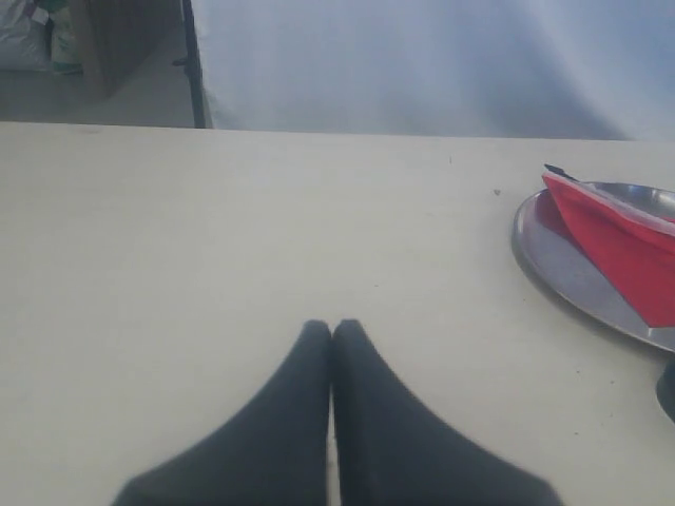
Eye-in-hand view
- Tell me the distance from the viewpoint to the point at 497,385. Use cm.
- 35.0 centimeters
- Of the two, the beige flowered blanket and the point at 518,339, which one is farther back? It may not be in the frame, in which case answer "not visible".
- not visible
